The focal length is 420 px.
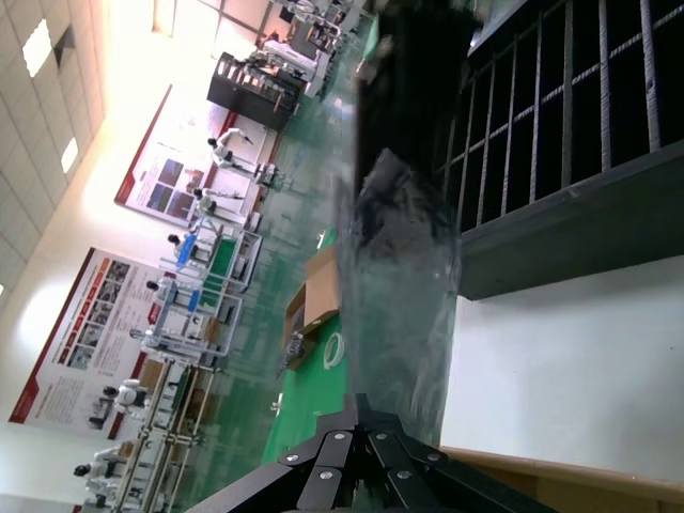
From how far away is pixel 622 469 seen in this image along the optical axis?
0.382 meters

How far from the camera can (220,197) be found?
24.593 ft

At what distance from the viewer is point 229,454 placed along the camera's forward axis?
462.1cm

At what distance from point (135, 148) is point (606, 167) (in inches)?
331.98

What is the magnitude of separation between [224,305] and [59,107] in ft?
12.362

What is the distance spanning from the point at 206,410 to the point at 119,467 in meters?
1.443

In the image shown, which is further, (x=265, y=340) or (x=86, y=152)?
(x=86, y=152)

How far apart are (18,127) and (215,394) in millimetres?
4464

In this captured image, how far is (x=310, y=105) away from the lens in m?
7.277

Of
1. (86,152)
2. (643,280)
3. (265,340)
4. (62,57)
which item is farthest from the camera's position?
(86,152)

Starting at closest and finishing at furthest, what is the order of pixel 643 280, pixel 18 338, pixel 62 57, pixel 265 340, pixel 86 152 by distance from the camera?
pixel 643 280 < pixel 265 340 < pixel 62 57 < pixel 18 338 < pixel 86 152

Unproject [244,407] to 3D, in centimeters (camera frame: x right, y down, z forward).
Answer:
(-107.9, 174.0, 474.9)

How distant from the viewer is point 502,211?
46.7 centimetres

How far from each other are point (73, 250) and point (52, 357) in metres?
1.741

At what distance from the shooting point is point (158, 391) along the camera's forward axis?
6039mm

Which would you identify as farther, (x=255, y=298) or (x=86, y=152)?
(x=86, y=152)

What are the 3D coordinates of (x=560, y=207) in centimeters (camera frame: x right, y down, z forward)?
(20.5, -4.3, 38.5)

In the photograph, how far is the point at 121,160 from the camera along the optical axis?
746.5 centimetres

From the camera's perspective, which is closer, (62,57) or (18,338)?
(62,57)

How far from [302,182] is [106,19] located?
4.120 metres

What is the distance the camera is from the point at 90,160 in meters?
7.307

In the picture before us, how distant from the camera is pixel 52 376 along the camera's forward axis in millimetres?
6537

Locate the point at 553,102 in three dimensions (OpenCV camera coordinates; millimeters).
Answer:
(247, -176, 481)
